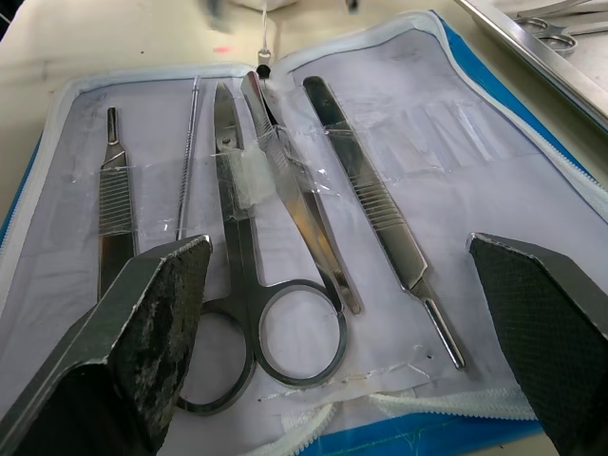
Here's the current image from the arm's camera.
dist the surface at 566,272 to the surface at 567,346?
Answer: 1.4cm
The surface at 511,149: more than 5cm from the lens or not?
(A) No (B) Yes
Answer: (B)
Checking: how far is the surface at 241,150 from my camera right now?
(A) 3.8cm (B) 24.2cm (C) 13.0cm (D) 7.0cm
Answer: (C)
Distance from the surface at 112,85 to the surface at 511,149?
(A) 25.9cm (B) 16.6cm
Answer: (B)
What is the direct line distance between the surface at 241,150 and the surface at 310,279?
(A) 8.1cm (B) 5.5cm
Answer: (B)
